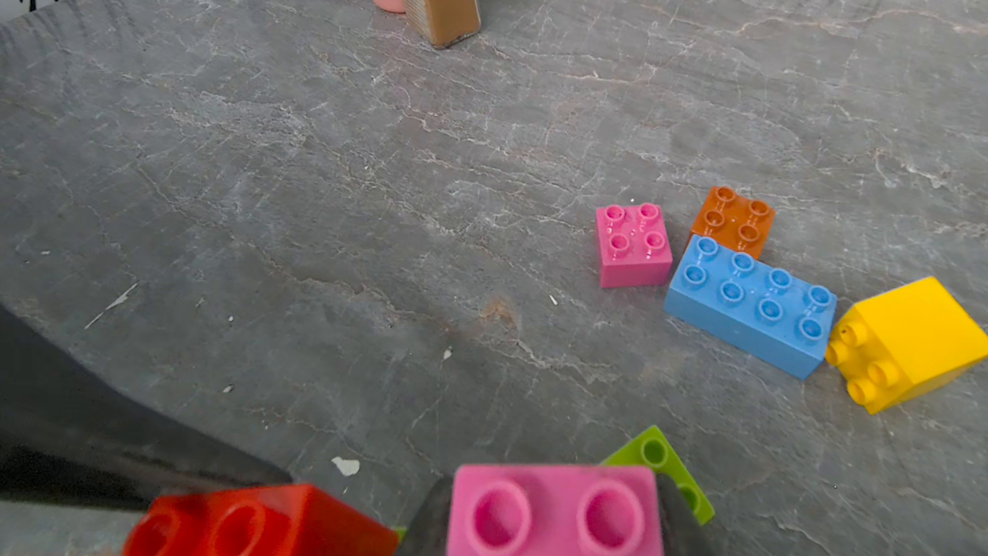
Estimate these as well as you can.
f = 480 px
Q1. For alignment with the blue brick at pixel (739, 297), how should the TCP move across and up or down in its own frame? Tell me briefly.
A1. It's 76 millimetres right and 26 millimetres down.

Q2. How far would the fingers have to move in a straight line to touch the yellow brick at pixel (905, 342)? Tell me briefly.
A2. Distance is 154 millimetres.

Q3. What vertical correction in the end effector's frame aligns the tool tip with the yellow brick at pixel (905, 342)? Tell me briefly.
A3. You'd move 27 millimetres down.

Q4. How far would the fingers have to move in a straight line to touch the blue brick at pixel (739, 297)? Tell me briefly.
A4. Distance is 131 millimetres.

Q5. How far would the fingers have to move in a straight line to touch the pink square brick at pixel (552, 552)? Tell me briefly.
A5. Distance is 28 millimetres.

